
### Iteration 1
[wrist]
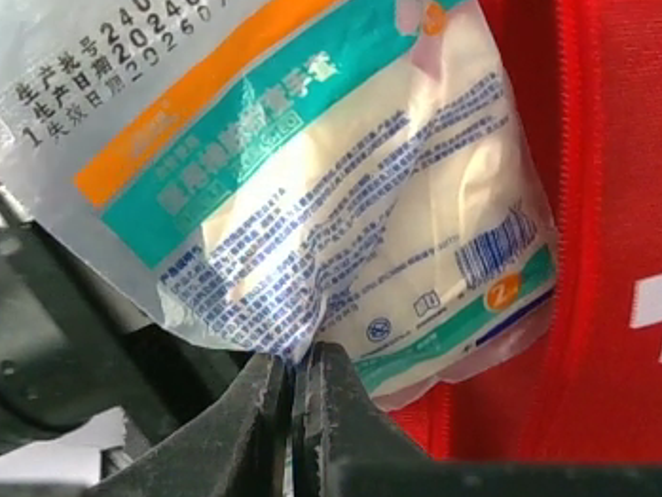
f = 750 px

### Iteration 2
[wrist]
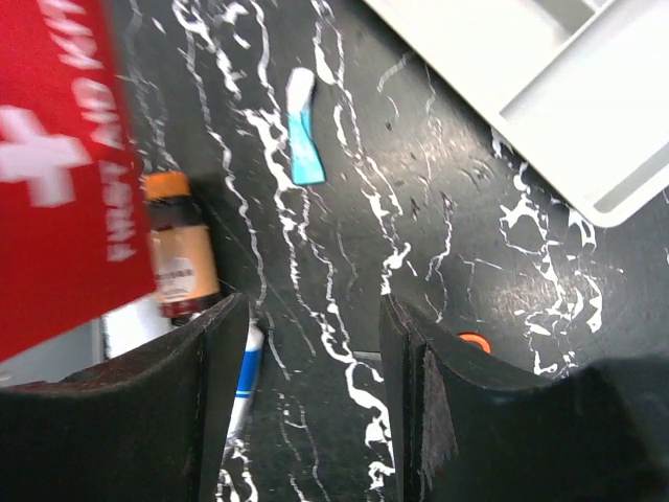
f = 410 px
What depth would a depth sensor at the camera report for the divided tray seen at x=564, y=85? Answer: 240mm
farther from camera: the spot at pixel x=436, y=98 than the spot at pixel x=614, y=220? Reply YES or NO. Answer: YES
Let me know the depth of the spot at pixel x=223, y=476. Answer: 340mm
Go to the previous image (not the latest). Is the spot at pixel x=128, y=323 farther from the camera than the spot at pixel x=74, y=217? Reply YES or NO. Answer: YES
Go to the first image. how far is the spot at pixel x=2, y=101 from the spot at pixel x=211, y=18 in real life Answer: 36mm
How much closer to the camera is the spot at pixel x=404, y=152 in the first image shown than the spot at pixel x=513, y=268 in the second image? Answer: 128mm
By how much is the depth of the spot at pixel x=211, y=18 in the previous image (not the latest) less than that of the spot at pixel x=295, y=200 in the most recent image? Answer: 172mm
